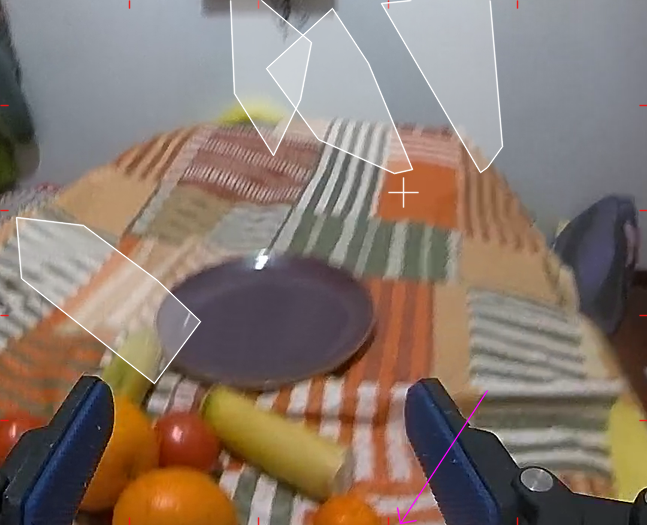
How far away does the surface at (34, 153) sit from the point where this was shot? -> 154 centimeters
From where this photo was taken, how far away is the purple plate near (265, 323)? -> 41 centimeters
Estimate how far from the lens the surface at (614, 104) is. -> 133 centimeters
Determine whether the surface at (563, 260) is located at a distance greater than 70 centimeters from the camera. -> yes
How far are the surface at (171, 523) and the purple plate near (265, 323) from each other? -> 24 centimeters
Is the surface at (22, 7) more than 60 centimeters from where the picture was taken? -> yes
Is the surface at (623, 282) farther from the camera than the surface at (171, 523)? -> yes
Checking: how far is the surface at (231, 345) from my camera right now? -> 38 centimeters
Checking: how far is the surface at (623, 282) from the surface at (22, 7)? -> 230 centimeters
